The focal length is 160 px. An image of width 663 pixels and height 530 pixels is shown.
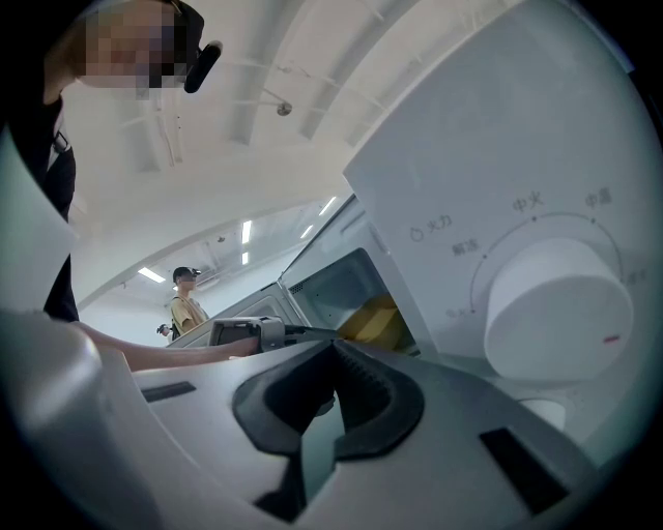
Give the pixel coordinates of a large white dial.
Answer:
[558,310]

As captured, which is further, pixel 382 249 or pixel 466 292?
pixel 382 249

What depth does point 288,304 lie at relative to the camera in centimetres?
35.4

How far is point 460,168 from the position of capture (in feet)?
0.10

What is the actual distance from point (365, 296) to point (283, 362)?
425 mm

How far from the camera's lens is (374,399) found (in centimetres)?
6.3

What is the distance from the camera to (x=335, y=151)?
10.869 ft

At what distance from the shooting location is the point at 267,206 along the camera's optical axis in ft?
7.30

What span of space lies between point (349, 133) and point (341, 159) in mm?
863

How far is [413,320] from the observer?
0.11 meters

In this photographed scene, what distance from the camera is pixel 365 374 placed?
7.2 cm

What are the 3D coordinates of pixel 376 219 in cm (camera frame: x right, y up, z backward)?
(1.8, 1.8, -6.1)

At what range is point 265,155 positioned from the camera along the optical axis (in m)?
2.39

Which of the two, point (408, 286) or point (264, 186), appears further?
point (264, 186)

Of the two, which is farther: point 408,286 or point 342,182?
point 342,182

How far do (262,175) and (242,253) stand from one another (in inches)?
119.67

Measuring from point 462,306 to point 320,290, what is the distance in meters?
0.38

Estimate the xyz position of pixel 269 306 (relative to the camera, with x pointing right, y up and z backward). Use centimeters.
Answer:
(-14.5, -9.9, -33.7)
